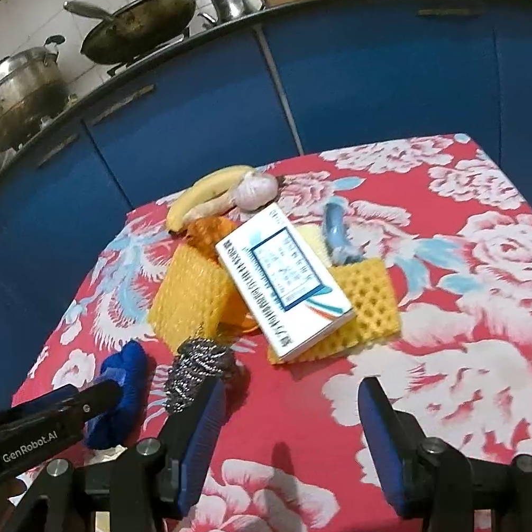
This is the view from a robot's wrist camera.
Q: Using the yellow banana as the origin, is the white carton at column 289, row 290 up or down along the image's vertical axis?
A: Down.
Q: On screen, must the blue rag move down or up to reach the white carton at column 289, row 290?
A: Up.
Q: Which way across the photo must the blue rag be dragged so that it reaches the white carton at column 289, row 290? Answer right or left.
A: Right.
Q: Against the yellow banana as a reference, what is the depth of the white carton at column 289, row 290 relative to the camera? Answer farther or closer.
A: Closer.
Q: Toward the blue rag: does the yellow banana go closer to the camera or farther from the camera?
A: Closer.
